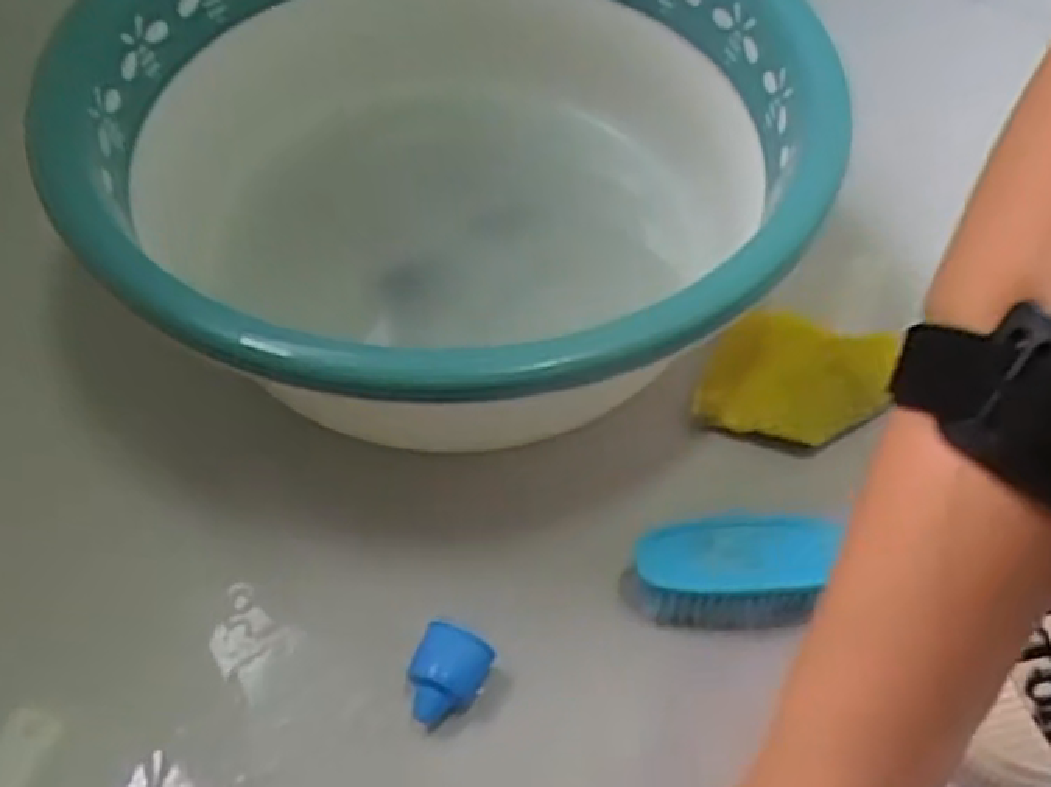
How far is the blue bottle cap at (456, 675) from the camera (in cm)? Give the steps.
Opposite edges: (469, 630), (421, 725)
True size ~ 4.6 cm
Size in pixels = sqrt((469 - 421)**2 + (725 - 630)**2) = 106 px
Focal length ~ 1100 px
Distance from the camera = focal length * true size / size in pixels = 1100 * 4.6 / 106 = 47.7 cm
